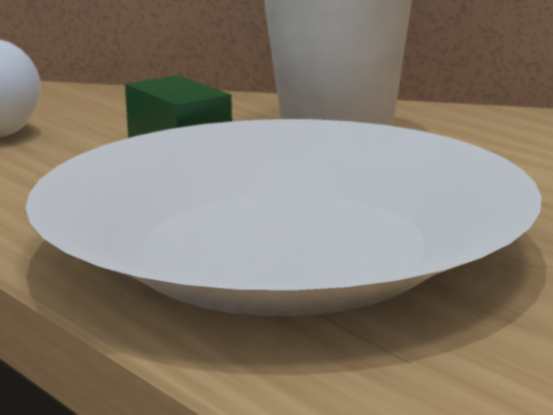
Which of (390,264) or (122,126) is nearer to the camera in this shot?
(390,264)

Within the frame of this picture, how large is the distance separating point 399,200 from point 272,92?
0.602 feet

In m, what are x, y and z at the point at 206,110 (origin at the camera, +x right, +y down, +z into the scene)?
(-0.027, -0.038, 0.464)

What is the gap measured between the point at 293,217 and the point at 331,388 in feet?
0.378

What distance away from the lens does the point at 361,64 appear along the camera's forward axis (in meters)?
0.475

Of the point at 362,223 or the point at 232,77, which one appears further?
the point at 232,77

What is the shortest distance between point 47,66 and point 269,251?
10.77 inches

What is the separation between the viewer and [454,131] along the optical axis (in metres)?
0.521

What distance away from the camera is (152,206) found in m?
0.414

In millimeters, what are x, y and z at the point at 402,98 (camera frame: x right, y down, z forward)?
(60, -52, 572)

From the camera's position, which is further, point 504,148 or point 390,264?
point 504,148

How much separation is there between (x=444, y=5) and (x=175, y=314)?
262 millimetres

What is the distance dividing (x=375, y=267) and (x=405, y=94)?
217 millimetres

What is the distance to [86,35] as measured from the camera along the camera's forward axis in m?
0.603

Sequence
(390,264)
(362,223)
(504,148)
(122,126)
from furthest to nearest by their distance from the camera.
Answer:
(122,126) → (504,148) → (362,223) → (390,264)

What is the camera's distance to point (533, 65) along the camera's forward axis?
0.550 meters

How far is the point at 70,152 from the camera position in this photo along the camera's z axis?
19.66 inches

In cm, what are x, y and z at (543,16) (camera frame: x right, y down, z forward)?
(12.1, -8.6, 54.2)

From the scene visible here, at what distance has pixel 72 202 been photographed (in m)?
0.389

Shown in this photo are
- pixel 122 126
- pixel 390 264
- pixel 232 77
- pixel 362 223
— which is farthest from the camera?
pixel 232 77

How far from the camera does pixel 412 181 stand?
1.388 feet

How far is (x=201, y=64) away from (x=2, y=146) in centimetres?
12.4

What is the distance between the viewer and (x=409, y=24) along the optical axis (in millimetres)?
559
